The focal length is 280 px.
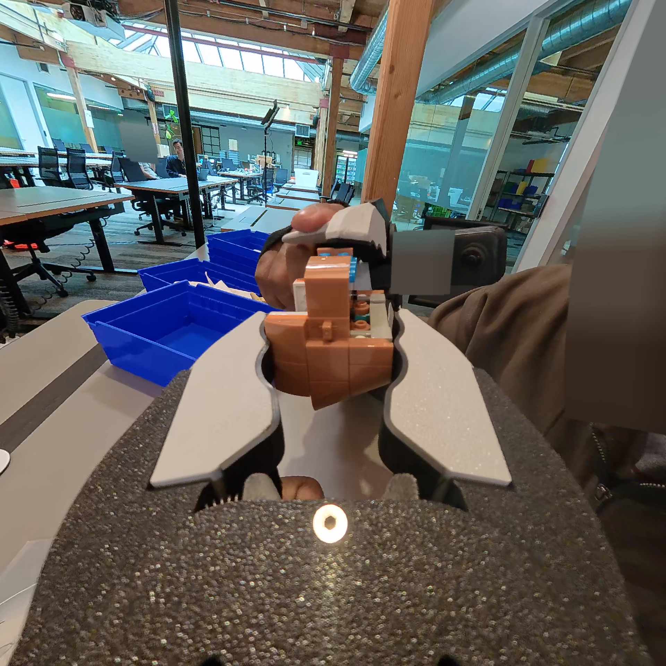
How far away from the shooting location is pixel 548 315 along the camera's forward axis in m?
0.304

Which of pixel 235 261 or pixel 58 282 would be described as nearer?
pixel 235 261

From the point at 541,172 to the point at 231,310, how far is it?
5385 mm

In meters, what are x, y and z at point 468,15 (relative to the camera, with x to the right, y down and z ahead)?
(1.483, -3.490, 3.067)

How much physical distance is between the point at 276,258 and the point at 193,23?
6799mm

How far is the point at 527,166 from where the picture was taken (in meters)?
4.301

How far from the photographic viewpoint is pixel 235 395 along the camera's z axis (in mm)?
81

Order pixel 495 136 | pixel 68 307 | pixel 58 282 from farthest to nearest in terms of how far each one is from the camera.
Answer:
pixel 495 136 → pixel 58 282 → pixel 68 307

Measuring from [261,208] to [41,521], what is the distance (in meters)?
2.708

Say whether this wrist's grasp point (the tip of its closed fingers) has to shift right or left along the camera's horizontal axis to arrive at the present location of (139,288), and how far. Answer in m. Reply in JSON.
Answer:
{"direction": "left", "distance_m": 1.812}

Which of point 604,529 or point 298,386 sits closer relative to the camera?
point 298,386

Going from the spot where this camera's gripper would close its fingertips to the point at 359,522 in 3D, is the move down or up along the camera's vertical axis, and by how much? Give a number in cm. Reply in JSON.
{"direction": "down", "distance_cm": 4.3}

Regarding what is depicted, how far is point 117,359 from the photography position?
0.486 m

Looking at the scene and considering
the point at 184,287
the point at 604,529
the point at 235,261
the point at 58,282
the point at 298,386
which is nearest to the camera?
the point at 298,386

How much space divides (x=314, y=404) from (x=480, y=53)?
433.2cm

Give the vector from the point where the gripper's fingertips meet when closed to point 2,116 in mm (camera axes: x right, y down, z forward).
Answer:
(-5425, -3542, 4445)

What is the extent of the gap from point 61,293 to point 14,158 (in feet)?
12.199

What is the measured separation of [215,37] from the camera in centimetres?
463.0

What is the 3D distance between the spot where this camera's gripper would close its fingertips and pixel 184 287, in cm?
58.3

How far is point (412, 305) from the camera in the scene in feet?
8.084

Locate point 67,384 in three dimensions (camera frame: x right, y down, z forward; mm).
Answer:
(-436, 84, 458)

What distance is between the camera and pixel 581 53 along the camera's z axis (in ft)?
11.447

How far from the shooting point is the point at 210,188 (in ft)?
15.353

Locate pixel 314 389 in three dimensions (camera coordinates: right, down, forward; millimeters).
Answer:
(-7, 23, 113)

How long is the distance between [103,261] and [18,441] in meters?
3.143

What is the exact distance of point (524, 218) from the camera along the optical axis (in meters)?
4.079

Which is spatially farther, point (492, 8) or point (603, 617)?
point (492, 8)
